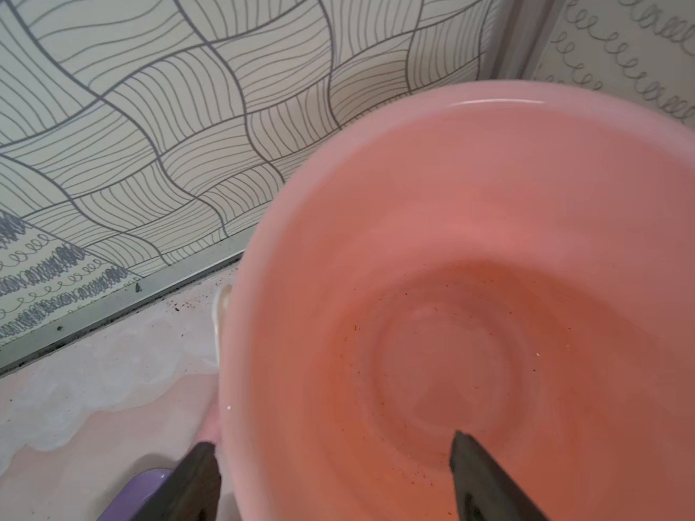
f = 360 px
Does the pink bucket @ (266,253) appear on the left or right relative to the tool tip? Left
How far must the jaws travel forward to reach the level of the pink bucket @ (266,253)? 7.4 centimetres
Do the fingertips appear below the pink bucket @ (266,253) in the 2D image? Yes
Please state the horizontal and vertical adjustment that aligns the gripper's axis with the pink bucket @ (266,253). 2.9 centimetres to the left, 2.1 centimetres up
